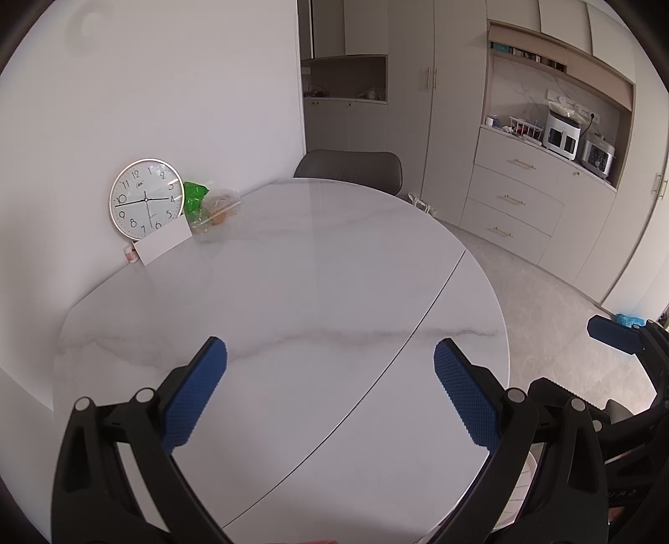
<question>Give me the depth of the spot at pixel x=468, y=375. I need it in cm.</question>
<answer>8.0 cm</answer>
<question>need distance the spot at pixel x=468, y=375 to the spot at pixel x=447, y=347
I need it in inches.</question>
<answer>0.8 in</answer>
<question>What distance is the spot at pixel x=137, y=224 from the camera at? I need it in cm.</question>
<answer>62.1 cm</answer>
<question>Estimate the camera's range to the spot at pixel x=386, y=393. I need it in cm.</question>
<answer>38.8 cm</answer>
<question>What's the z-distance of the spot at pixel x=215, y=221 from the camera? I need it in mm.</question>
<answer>794 mm</answer>
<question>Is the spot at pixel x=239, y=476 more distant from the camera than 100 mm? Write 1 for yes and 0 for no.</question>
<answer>1</answer>
